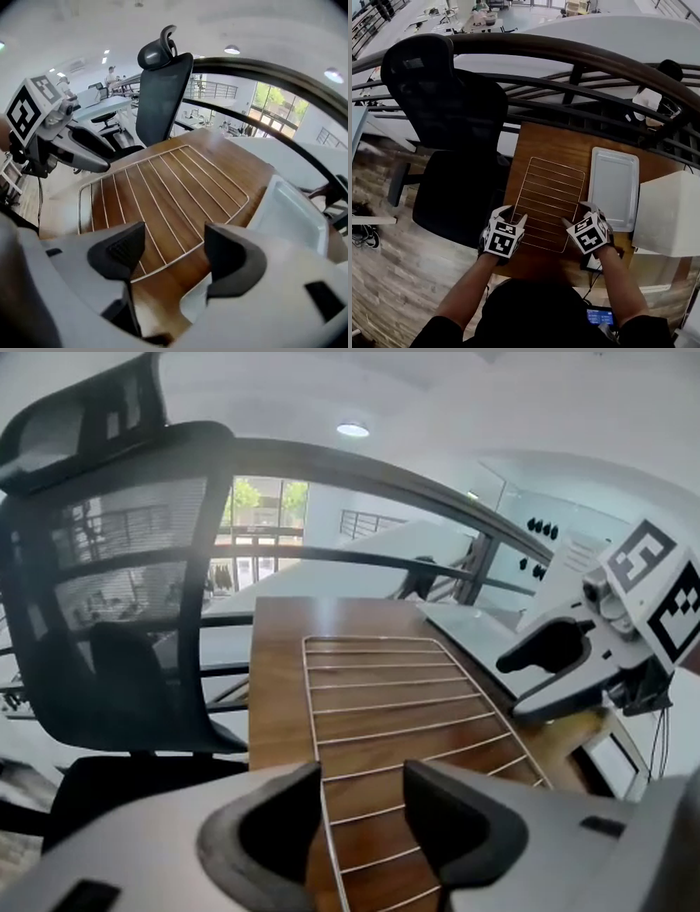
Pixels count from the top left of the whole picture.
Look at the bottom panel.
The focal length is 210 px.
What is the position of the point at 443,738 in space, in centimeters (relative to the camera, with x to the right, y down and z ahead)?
(9.4, 10.6, 18.4)

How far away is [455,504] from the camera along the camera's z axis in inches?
19.99

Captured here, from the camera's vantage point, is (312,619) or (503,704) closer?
(503,704)

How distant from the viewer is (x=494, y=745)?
0.180 meters

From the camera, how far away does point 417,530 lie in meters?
2.191

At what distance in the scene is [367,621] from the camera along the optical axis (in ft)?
1.149

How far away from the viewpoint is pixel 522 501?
10.293 ft

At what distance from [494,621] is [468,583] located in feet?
1.205

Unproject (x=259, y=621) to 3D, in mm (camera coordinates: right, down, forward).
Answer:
(-134, -18, 304)

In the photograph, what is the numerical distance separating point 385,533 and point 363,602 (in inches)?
78.94

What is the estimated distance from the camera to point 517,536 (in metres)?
0.640

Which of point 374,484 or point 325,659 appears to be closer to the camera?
point 325,659

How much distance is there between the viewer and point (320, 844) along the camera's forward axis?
0.100 meters

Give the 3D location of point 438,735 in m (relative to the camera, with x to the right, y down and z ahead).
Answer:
(0.090, 0.104, 0.186)

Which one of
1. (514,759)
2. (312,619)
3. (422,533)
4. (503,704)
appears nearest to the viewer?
(514,759)

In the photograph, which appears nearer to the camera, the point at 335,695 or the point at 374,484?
the point at 335,695

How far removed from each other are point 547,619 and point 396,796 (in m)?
0.216

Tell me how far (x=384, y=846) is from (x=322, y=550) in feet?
1.793

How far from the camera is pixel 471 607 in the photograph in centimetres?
48.9

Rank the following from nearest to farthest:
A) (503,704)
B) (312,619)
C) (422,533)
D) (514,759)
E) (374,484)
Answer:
(514,759) < (503,704) < (312,619) < (374,484) < (422,533)

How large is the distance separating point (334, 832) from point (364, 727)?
3.73 inches

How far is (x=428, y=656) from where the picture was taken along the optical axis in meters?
0.296

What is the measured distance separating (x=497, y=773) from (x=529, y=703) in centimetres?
8.2
